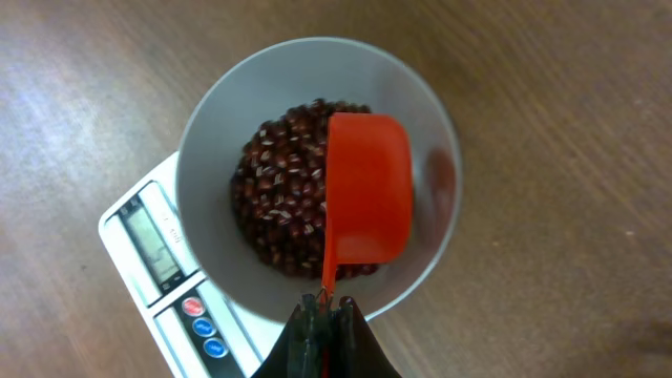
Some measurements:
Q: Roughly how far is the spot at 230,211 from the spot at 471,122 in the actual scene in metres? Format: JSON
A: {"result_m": 0.156}
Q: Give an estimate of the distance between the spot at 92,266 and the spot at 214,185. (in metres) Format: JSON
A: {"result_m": 0.157}
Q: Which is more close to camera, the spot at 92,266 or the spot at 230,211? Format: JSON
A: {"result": "spot at 230,211"}
